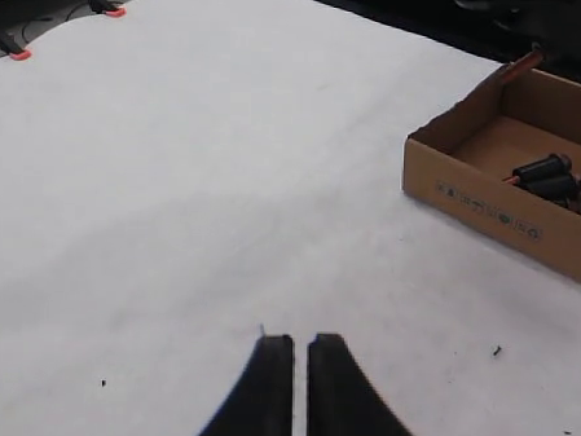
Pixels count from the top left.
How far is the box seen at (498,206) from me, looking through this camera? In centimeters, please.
44.1 centimeters
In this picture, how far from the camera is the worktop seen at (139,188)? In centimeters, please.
53.7 centimeters
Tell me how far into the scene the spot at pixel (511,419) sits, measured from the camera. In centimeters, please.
36.5 centimeters
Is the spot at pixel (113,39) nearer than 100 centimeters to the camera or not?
yes
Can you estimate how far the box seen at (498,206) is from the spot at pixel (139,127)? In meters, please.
0.342 meters
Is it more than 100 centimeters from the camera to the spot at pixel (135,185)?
no
